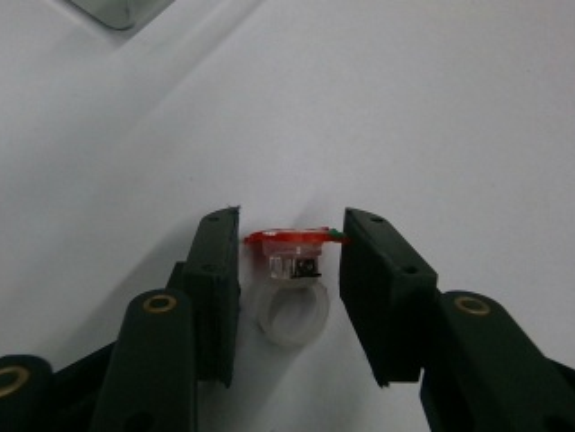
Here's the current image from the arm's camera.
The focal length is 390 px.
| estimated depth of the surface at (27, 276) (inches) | 3.9 |
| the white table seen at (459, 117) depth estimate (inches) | 6.2 |
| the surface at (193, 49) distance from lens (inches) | 5.3 |
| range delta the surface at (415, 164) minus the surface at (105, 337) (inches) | 1.7 |
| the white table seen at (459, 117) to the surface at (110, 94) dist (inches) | 5.1 |
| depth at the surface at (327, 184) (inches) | 5.2 |
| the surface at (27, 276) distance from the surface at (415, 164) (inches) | 5.1 |
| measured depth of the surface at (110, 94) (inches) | 4.8 |
